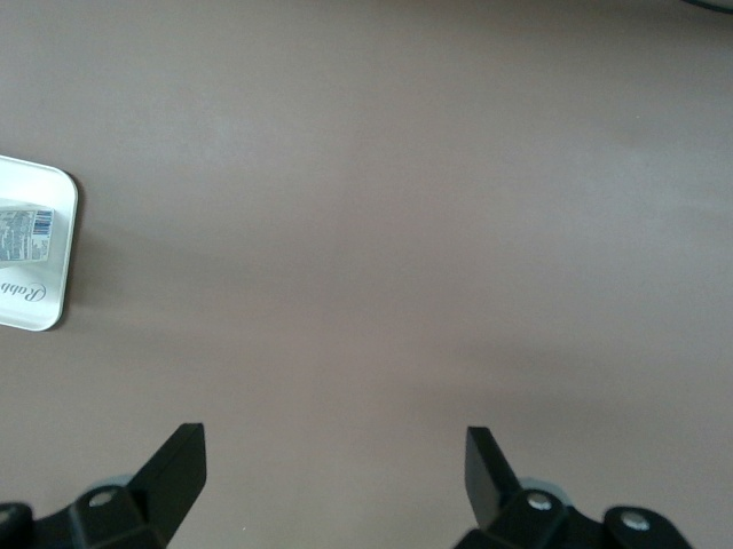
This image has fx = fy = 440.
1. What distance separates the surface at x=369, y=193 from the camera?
57.5 centimetres.
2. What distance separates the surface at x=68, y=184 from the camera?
56.7 centimetres.
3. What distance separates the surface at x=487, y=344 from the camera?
60.1 centimetres.
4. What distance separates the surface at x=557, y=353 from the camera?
60.2 centimetres.
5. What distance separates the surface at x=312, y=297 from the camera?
59.3 centimetres.
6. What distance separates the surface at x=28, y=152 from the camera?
56.9 centimetres.
